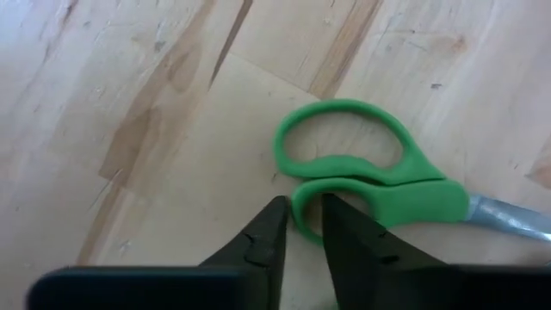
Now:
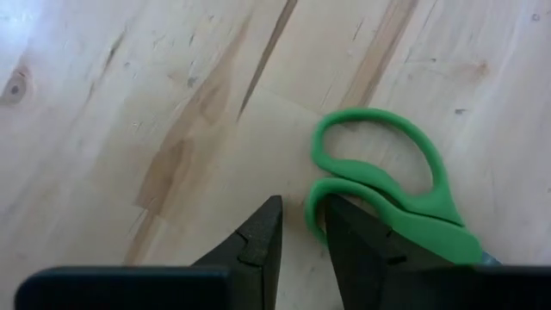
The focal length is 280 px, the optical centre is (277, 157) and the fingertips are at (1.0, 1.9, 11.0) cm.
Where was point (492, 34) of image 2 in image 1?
[472, 6]
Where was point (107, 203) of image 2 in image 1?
[67, 174]
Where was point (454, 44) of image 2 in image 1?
[434, 15]
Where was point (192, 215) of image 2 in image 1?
[161, 187]
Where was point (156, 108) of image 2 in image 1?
[120, 73]
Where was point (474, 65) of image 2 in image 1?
[453, 39]
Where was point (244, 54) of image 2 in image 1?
[216, 18]
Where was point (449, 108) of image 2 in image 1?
[426, 83]
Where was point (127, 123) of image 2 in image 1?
[89, 89]
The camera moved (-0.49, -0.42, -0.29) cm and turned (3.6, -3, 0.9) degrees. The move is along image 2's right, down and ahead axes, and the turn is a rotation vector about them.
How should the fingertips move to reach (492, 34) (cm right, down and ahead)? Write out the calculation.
Match in image 1: (472, 6)
Lens distortion: small, but the parallax is too slight for a reliable depth
Depth by eye ~ 11.0 cm
Right of the camera = (x - centre x) * depth / focal length = (492 - 277) * 11.0 / 280 = 8.4 cm
Down from the camera = (y - centre y) * depth / focal length = (34 - 157) * 11.0 / 280 = -4.8 cm
Offset = (right, down, depth) - fingertips = (8.4, -4.8, 11.0) - (1.0, 1.9, 11.0) = (7.4, -6.7, 0.0) cm
Would the fingertips close on that exact spot? no
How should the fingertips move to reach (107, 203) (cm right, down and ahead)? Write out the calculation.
Match in image 1: (67, 174)
Lens distortion: small
Without the rotation = (67, 174) rotated by (-3.6, 3, -0.9) degrees = (88, 194)
Shift in x = 88 - 107 = -19 px
Pixels from centre = 88 - 277 = -189 px
Depth = (focal length * move right - pixels from centre * move ahead) / shift = (280 * (-0.49) - (-189) * (-0.29)) / (-19) = (-137.2 - 54.81) / (-19) = -192.01 / (-19) = 10.1 cm
Right of the camera = (x - centre x) * depth / focal length = (107 - 277) * 10.1 / 280 = -6.1 cm
Down from the camera = (y - centre y) * depth / focal length = (203 - 157) * 10.1 / 280 = 1.7 cm
Offset = (right, down, depth) - fingertips = (-6.1, 1.7, 10.1) - (1.0, 1.9, 11.0) = (-7.1, -0.2, -0.9) cm
Would the fingertips close on that exact spot? no
